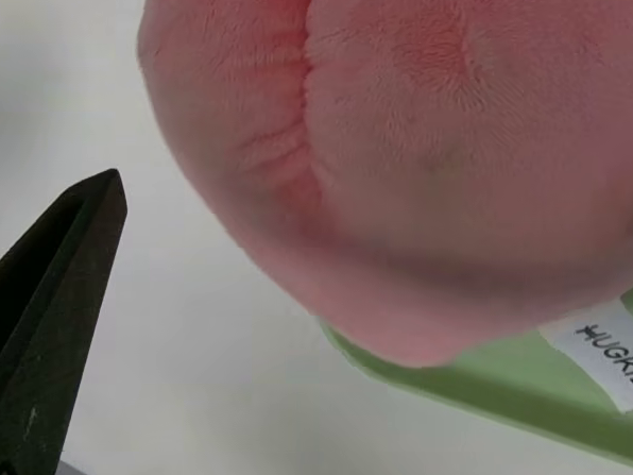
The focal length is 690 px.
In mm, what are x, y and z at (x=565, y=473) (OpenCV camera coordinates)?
(82, 78, 227)

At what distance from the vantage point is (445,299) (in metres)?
0.137

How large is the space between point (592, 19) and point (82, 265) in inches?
3.53

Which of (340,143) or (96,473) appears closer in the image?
(340,143)

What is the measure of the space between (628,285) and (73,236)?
0.346ft

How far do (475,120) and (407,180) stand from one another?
16 millimetres

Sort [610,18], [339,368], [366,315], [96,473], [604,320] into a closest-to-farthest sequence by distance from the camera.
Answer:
[610,18], [366,315], [604,320], [339,368], [96,473]

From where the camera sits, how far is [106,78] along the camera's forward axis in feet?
0.958

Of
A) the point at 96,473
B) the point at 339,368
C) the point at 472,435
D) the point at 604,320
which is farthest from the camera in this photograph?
the point at 96,473

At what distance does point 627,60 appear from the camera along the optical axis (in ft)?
0.376

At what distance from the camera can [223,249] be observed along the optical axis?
0.288 metres

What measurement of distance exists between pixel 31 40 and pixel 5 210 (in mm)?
112

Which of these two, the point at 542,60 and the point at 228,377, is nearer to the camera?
the point at 542,60

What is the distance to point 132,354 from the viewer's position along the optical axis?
1.188 feet

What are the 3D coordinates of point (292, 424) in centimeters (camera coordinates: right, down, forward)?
(-1.0, 8.2, 30.4)

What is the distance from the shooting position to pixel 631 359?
19.5 centimetres

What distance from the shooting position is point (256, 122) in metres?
0.130

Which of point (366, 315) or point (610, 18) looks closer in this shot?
point (610, 18)

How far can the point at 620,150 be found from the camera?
120 millimetres

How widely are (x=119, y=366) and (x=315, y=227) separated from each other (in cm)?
26.8

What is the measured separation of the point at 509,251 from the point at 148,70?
81 millimetres

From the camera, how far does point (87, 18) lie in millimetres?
286

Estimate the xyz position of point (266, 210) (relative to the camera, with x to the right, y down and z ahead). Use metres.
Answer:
(-0.010, -0.006, 0.142)
